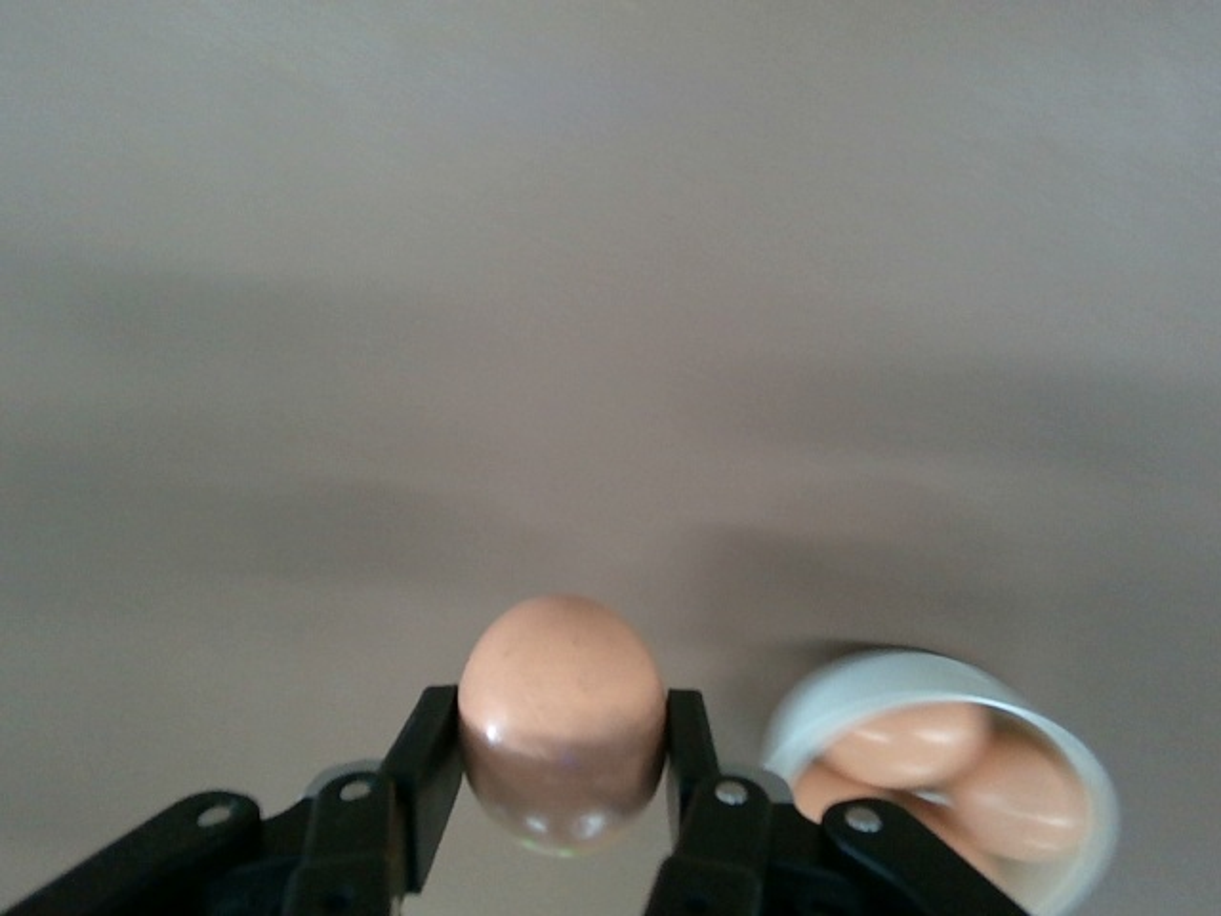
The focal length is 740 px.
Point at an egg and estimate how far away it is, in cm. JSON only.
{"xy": [561, 691], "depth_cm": 14.2}
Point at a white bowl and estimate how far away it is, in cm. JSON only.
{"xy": [867, 686], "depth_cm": 27.4}
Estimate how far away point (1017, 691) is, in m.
0.295
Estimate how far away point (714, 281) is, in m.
0.251
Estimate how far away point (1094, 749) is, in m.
0.301
